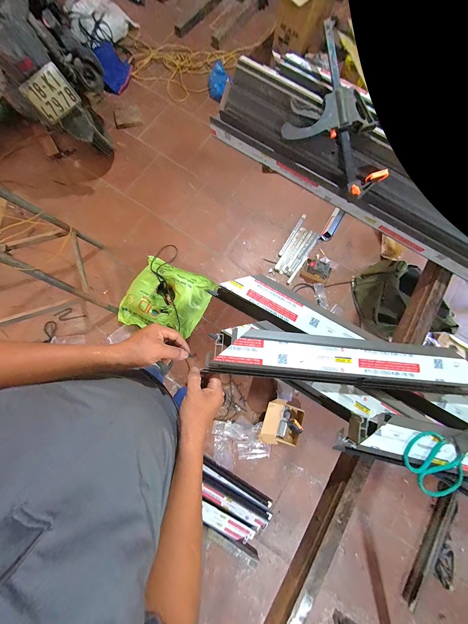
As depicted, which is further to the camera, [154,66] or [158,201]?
[154,66]

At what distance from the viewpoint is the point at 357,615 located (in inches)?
43.75

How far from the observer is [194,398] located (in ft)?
1.30

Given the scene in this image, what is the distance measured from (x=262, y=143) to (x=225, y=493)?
147.5 cm

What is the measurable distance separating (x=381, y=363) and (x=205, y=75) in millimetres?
2517

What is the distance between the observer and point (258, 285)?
48.5cm

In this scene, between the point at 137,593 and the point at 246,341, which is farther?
the point at 246,341

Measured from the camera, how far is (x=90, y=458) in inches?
9.24

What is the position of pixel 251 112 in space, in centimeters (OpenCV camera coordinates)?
(4.3, -49.0, 54.2)

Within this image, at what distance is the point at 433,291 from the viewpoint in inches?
21.45

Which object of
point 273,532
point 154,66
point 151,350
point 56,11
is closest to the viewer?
point 151,350

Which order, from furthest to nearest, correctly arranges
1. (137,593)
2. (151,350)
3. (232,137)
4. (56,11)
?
(56,11) > (232,137) > (151,350) > (137,593)

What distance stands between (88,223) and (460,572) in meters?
2.76

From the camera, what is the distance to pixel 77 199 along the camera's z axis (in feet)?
4.60

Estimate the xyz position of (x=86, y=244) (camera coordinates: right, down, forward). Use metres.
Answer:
(-0.889, -0.406, 1.332)

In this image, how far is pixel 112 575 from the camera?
0.597 ft

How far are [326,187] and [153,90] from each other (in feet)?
6.37

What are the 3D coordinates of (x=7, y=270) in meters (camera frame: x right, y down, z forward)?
(-1.270, -0.232, 1.239)

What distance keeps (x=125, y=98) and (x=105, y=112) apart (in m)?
0.23

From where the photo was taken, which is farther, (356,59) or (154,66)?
(154,66)

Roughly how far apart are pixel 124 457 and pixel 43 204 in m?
1.62

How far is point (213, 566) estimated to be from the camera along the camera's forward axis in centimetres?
107.9

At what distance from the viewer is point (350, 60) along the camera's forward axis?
1.32 metres
